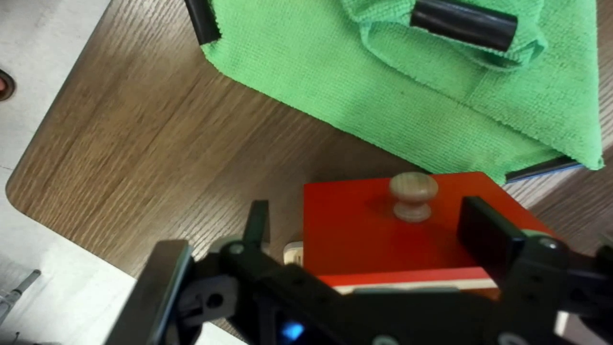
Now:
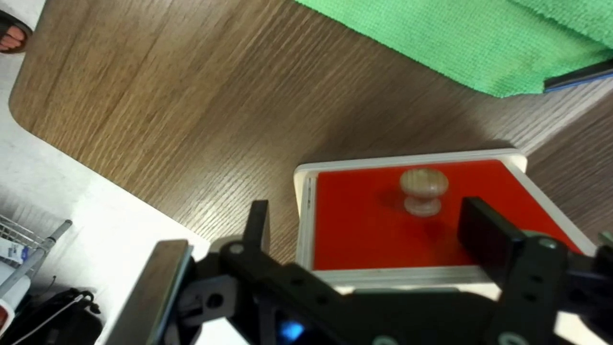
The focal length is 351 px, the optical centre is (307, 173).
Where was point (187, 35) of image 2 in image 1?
[187, 130]
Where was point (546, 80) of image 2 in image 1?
[507, 174]
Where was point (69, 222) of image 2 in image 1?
[37, 272]
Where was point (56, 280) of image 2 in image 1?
[19, 336]
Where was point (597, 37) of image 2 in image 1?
[547, 142]
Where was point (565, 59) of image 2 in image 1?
[522, 156]
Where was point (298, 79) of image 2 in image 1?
[288, 168]
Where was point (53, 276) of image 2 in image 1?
[16, 332]
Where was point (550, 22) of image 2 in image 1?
[507, 127]
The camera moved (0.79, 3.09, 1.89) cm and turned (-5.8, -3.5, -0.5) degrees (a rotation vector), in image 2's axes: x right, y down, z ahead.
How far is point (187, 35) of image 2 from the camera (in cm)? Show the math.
In image 1: (187, 130)
Lens distortion: small
Without the rotation = (187, 130) rotated by (5.8, 3.5, 0.5) degrees = (209, 94)
Shift in y = 94 - 35 = 59 px
Pixels from centre = 94 - 173 = -79 px
Depth = (focal length × move down - pixels from centre × move ahead) / shift = (351 × 3.09 - (-79) × 1.89) / 59 = (1084.59 - (-149.31)) / 59 = 1233.9 / 59 = 20.9 cm
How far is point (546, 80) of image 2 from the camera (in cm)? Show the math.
In image 1: (507, 174)
Lens distortion: small
Without the rotation = (507, 174) rotated by (5.8, 3.5, 0.5) degrees = (538, 140)
Shift in y = 140 - 80 = 60 px
Pixels from centre = 140 - 173 = -33 px
Depth = (focal length × move down - pixels from centre × move ahead) / shift = (351 × 3.09 - (-33) × 1.89) / 60 = (1084.59 - (-62.37)) / 60 = 1146.96 / 60 = 19.1 cm
